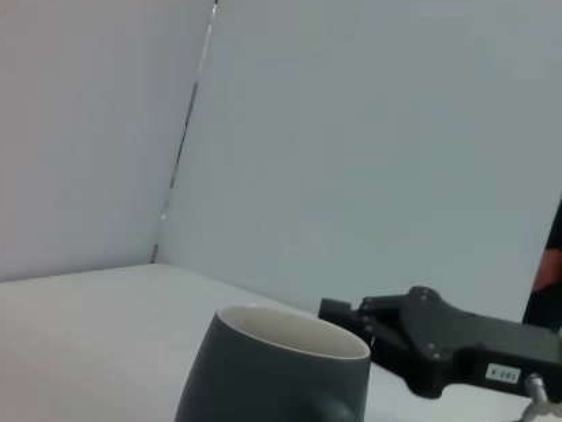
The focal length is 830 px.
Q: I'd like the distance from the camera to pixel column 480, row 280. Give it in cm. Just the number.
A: 79.9
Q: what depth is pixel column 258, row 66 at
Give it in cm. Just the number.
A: 87.4
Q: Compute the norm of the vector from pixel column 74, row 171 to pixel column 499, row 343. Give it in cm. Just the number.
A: 42.7
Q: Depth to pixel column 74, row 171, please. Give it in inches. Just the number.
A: 29.0
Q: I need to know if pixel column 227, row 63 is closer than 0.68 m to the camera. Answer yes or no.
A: No.
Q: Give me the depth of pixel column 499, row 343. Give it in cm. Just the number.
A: 45.6
